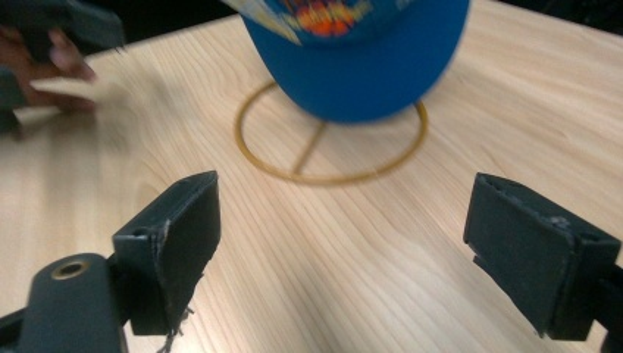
Need the farther of the point at 576,175 and the point at 97,83 from the camera.
point at 97,83
Report the point-to-point distance between the cap located at 360,56 and the point at 318,53. Use cm. Digits only.
3.0
Report the depth difference of the cap located at 360,56 with respect to the point at 600,253. Use cm. Digits only.
16.5
Find the real distance, not the image one, between the point at 293,155 and the point at 576,175. Use cm. Digits only.
19.2
Distance of the point at 318,53 from the lens, in cm? Digits only.
22.7
